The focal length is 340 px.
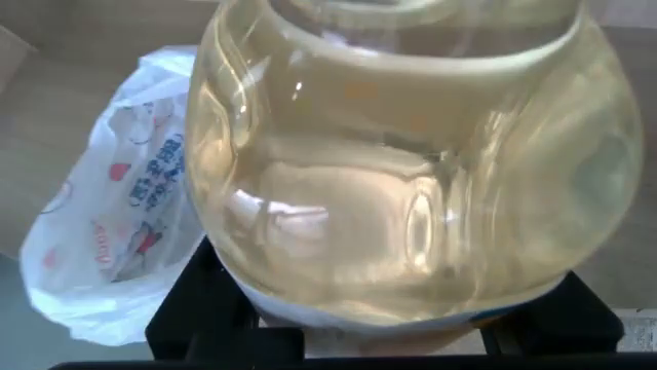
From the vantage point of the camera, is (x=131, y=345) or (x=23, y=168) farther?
(x=23, y=168)

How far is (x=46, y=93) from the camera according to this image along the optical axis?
53.3cm

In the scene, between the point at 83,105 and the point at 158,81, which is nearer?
the point at 158,81

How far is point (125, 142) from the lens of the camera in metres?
0.426

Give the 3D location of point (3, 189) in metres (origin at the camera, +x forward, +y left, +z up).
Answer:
(0.473, 0.462, -0.010)

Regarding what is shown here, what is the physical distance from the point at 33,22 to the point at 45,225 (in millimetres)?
473

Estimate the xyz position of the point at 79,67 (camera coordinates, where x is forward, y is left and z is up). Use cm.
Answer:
(53.9, 40.3, 18.9)

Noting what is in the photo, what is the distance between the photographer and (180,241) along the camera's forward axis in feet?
1.301

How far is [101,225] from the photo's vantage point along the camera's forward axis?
0.403m

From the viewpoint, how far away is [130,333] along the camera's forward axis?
0.337 meters

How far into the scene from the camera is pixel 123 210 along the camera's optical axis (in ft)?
1.356

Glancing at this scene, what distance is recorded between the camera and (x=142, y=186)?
1.393ft

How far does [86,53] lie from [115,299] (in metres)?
0.445

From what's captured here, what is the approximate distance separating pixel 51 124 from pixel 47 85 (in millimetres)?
89

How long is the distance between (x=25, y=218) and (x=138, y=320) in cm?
25.6

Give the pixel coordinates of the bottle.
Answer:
(411, 175)

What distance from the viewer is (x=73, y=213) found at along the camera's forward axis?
395 millimetres

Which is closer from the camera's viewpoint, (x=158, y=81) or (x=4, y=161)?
(x=158, y=81)
